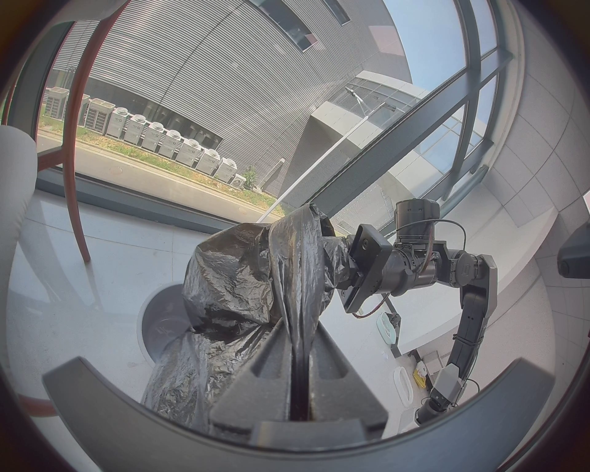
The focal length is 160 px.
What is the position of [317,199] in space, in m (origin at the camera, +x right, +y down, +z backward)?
(0.138, -0.221, -0.959)

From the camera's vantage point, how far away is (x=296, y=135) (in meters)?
0.629

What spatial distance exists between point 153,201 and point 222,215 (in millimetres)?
360

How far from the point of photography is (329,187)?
0.918m

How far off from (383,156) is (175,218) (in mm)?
1075

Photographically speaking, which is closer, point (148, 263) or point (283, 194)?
point (148, 263)

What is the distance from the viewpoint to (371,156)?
782mm

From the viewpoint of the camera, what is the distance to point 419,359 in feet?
6.194

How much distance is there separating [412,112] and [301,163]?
755 mm

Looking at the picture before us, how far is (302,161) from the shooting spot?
2.481 feet

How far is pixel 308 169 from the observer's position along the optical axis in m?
0.806

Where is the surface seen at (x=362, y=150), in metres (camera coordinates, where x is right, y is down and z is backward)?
(0.393, -0.499, -0.816)

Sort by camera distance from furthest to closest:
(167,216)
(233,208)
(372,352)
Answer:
(372,352) → (233,208) → (167,216)

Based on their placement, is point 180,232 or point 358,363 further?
point 358,363

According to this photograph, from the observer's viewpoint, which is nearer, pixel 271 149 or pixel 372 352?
pixel 271 149

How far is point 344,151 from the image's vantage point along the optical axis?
2.582 feet

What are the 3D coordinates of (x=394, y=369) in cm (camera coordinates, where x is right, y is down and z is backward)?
(109.1, 146.2, -123.9)

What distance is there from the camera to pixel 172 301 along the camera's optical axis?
30.1cm

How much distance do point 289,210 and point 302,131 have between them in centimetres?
48.8

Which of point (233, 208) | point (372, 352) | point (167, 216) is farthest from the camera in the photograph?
point (372, 352)

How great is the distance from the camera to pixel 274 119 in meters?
0.538

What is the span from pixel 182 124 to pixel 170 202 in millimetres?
350

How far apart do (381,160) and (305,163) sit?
414mm
